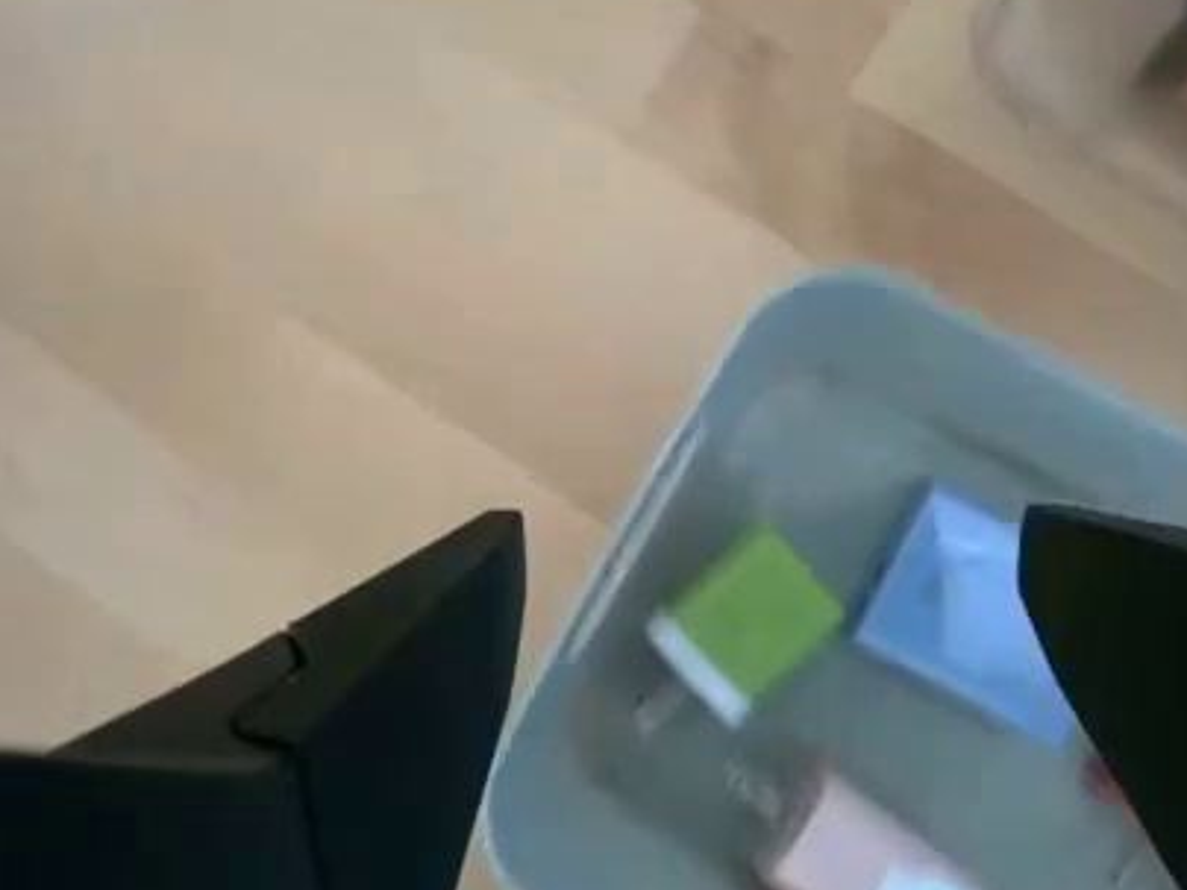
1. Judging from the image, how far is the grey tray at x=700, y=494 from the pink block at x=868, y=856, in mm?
~98 mm.
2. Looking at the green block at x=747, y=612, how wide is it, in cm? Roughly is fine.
~4 cm.
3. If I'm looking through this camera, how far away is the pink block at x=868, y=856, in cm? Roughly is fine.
~21 cm.
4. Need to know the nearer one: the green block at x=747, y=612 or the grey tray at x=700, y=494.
The green block.
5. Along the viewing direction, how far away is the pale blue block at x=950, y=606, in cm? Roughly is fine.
~23 cm.
